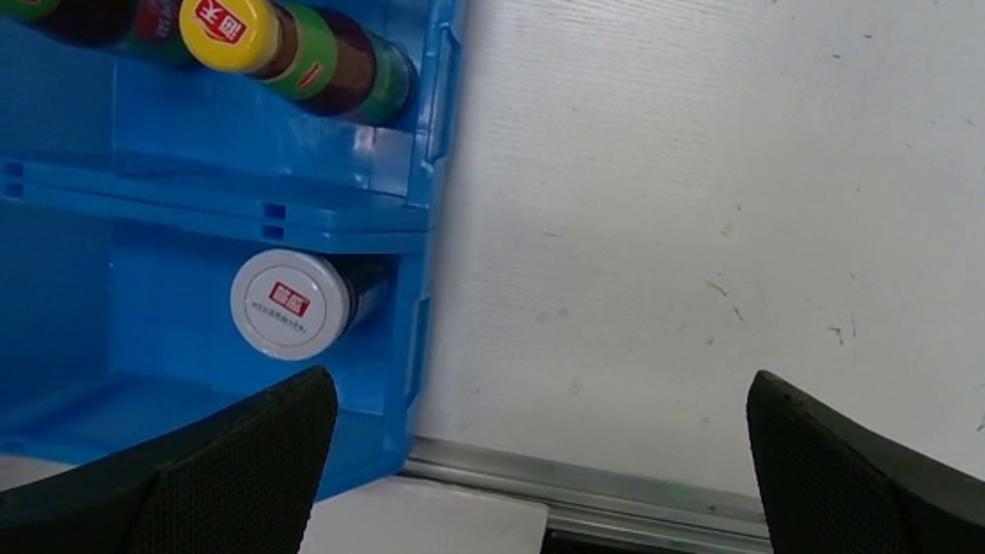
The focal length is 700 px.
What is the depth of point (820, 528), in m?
0.106
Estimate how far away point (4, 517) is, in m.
0.071
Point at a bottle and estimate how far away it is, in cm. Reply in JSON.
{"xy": [313, 55], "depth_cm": 29.8}
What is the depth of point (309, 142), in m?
0.448
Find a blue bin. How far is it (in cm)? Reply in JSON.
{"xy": [148, 176], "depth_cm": 37.1}
